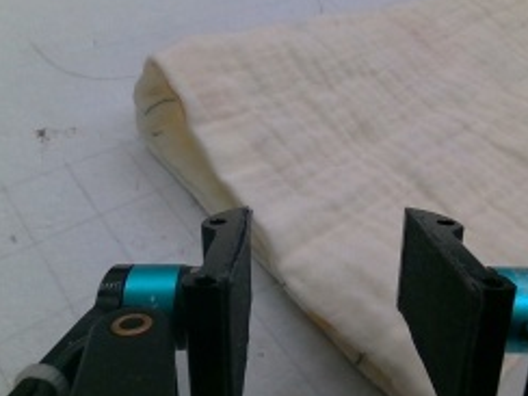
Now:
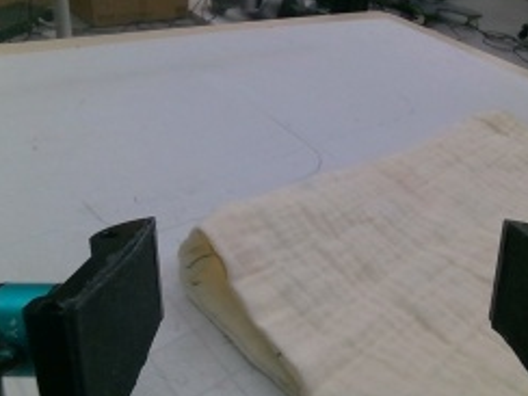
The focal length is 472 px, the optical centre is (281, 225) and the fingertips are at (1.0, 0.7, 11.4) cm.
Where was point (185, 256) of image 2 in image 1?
[141, 99]
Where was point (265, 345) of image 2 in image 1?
[230, 202]
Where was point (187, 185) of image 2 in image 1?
[157, 28]
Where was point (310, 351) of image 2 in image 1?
[284, 212]
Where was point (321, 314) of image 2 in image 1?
[302, 173]
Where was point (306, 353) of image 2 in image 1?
[278, 214]
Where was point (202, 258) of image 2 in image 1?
[163, 102]
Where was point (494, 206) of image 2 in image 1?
[524, 69]
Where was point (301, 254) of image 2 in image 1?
[284, 103]
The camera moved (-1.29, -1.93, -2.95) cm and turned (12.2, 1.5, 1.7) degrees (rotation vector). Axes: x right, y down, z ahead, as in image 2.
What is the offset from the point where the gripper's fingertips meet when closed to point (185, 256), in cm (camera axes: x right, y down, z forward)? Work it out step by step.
Match in image 1: (141, 99)
Lens distortion: small
Corrected for the turn = (141, 99) rotated by (-12.2, -1.5, -1.7) degrees = (130, 206)
Shift in x = 130 - 185 = -55 px
Pixels from centre = 130 - 281 = -151 px
Depth = (focal length * move right - pixels from centre * move ahead) / shift = (472 * (-1.29) - (-151) * (-2.95)) / (-55) = (-608.88 - 445.45) / (-55) = -1054.33 / (-55) = 19.2 cm
Right of the camera = (x - centre x) * depth / focal length = (185 - 281) * 19.2 / 472 = -3.9 cm
Down from the camera = (y - centre y) * depth / focal length = (256 - 225) * 19.2 / 472 = 1.3 cm
Offset = (right, down, depth) - fingertips = (-3.9, 1.3, 19.2) - (1.0, 0.7, 11.4) = (-4.9, 0.6, 7.8) cm
Between the fingers? no
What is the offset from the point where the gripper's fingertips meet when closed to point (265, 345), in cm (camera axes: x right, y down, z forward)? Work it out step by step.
Match in image 1: (230, 202)
Lens distortion: small
Corrected for the turn = (230, 202) rotated by (-12.2, -1.5, -1.7) degrees = (218, 305)
Shift in x = 218 - 265 = -47 px
Pixels from centre = 218 - 281 = -63 px
Depth = (focal length * move right - pixels from centre * move ahead) / shift = (472 * (-1.29) - (-63) * (-2.95)) / (-47) = (-608.88 - 185.85) / (-47) = -794.73 / (-47) = 16.9 cm
Right of the camera = (x - centre x) * depth / focal length = (265 - 281) * 16.9 / 472 = -0.6 cm
Down from the camera = (y - centre y) * depth / focal length = (345 - 225) * 16.9 / 472 = 4.3 cm
Offset = (right, down, depth) - fingertips = (-0.6, 4.3, 16.9) - (1.0, 0.7, 11.4) = (-1.6, 3.6, 5.5) cm
Between the fingers? no
